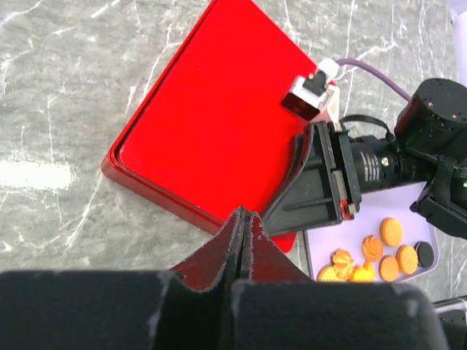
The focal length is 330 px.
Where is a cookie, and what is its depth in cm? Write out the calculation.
Pixel: (380, 252)
Opposite edges: (372, 235), (372, 262)
Span in the image = 262 - 235 = 27 px
True span: about 4.1 cm
Depth = focal length * true span / span in the image = 330 * 4.1 / 27 = 50.1 cm
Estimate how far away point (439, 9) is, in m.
0.795
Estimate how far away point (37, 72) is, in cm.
31.8
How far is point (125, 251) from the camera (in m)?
0.335
